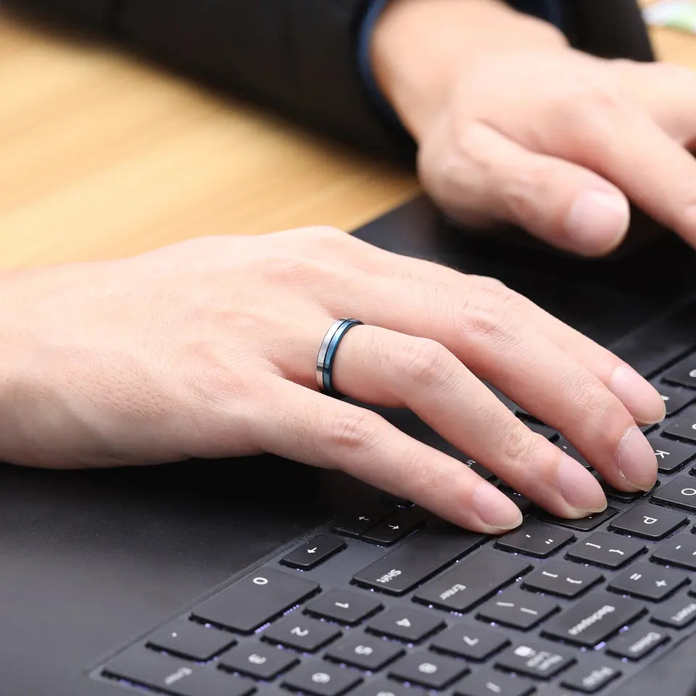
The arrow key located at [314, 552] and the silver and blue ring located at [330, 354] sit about 6.2 cm from each other.
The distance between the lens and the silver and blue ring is 47.7 cm.
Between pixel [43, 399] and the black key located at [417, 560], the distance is 12.1 cm.
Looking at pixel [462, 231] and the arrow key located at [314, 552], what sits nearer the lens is the arrow key located at [314, 552].
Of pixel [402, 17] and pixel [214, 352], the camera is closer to pixel [214, 352].
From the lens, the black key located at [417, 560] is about 43.5 cm away.
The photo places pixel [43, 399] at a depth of 48.6 cm.
